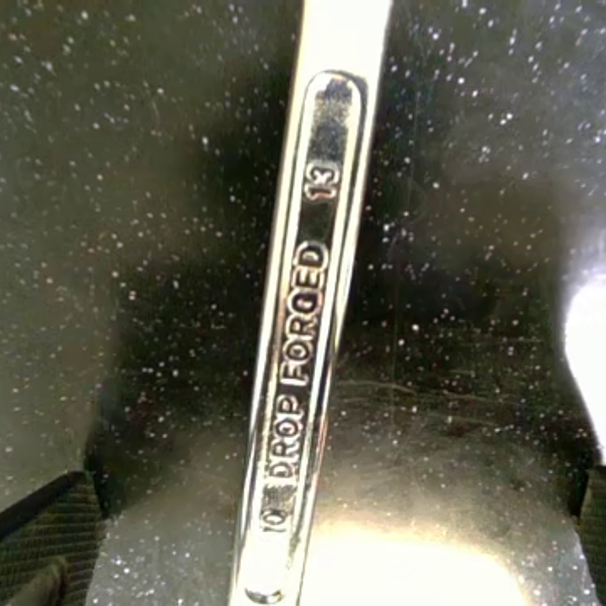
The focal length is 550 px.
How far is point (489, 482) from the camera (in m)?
0.091
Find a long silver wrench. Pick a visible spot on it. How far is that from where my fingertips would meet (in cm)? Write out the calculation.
Where the fingertips would meet: at (326, 506), depth ≈ 9.6 cm
Long silver wrench: at (342, 27), depth ≈ 7.3 cm
Ahead = object depth - fingertip depth = 7.3 - 9.6 = -2.3 cm
Right of the fingertips ≈ 0.2 cm
Down from the fingertips ≈ -7.3 cm
Total distance = √(ahead² + right² + down²) = √((-2.3)² + 0.2² + (-7.3)²) = 7.7 cm
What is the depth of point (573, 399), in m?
0.087
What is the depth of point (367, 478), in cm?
9.2
